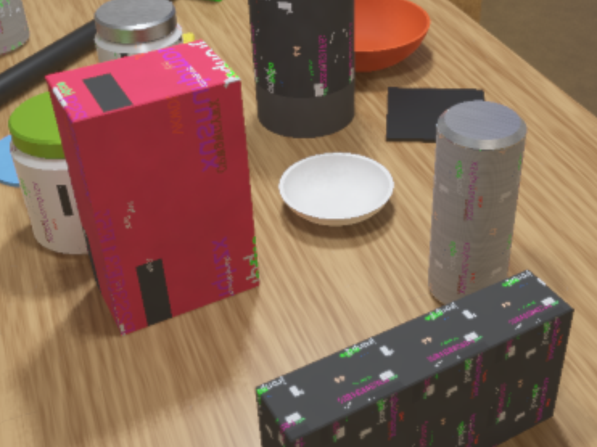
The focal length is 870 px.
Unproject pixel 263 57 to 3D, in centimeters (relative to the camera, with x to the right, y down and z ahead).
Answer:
(-2.9, -13.8, 71.9)

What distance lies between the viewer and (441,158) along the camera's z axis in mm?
512

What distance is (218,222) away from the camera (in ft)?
1.814

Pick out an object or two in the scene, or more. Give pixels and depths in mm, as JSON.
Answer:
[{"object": "box", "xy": [160, 180], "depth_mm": 516}, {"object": "hammer", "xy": [79, 42], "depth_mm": 870}, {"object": "bowl", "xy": [337, 188], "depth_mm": 681}]

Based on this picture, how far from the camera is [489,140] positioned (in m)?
0.489

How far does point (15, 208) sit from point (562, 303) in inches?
16.99

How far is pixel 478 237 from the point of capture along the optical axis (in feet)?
1.731

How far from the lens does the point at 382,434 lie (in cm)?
42.0

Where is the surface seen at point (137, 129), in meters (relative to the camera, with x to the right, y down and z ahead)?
(-0.089, -0.053, 0.490)

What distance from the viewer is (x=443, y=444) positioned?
453 millimetres

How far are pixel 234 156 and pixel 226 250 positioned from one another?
6.9 centimetres

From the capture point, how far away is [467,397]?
0.440 m

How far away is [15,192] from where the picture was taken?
70.3 cm

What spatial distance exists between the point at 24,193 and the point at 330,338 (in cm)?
23.7
